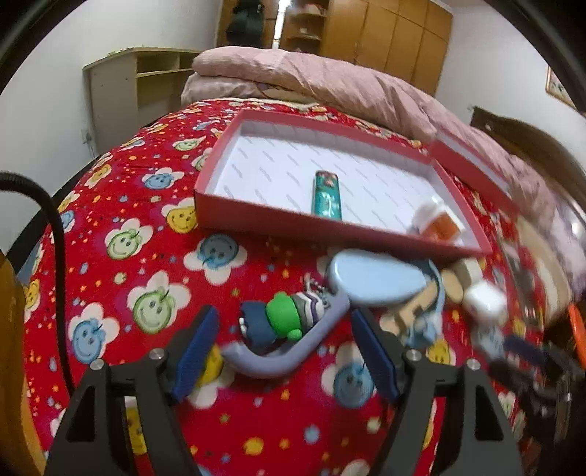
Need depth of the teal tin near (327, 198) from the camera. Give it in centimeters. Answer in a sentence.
The teal tin near (327, 198) lies at roughly 17.9 centimeters from the camera.

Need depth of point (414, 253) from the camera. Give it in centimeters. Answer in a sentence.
Point (414, 253) lies at roughly 15.8 centimeters from the camera.

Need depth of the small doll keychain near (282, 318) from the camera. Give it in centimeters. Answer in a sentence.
The small doll keychain near (282, 318) lies at roughly 11.0 centimeters from the camera.

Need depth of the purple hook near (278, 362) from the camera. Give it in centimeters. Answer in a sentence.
The purple hook near (278, 362) lies at roughly 9.6 centimeters from the camera.

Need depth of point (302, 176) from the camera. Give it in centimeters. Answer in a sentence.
Point (302, 176) lies at roughly 21.0 centimeters from the camera.

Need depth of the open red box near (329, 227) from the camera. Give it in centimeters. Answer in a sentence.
The open red box near (329, 227) lies at roughly 14.1 centimeters from the camera.

